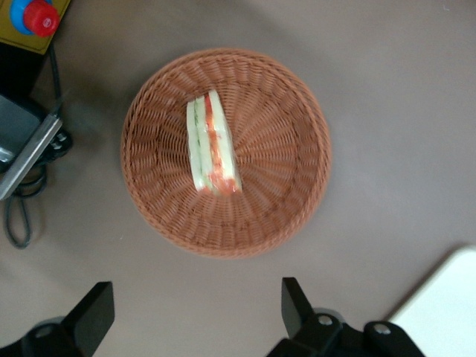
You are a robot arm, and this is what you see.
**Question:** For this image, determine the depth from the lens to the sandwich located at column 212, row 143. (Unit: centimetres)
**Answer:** Seen from the camera, the sandwich located at column 212, row 143 lies at a depth of 36.0 centimeters.

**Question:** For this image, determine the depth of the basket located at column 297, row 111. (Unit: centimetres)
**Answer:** Seen from the camera, the basket located at column 297, row 111 lies at a depth of 41.0 centimeters.

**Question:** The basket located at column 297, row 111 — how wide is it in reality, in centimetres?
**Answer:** Side to side, the width of the basket located at column 297, row 111 is about 29.5 centimeters.

